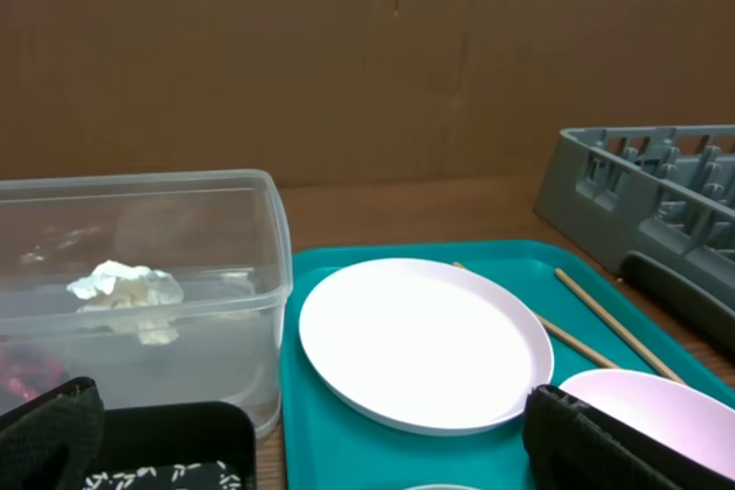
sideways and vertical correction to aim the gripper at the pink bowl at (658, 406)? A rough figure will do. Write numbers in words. right by twenty centimetres and down by thirteen centimetres
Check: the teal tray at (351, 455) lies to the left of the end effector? no
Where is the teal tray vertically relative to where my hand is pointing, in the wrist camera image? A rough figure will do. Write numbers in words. down by sixteen centimetres
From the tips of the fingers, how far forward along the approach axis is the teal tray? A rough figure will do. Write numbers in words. eleven centimetres
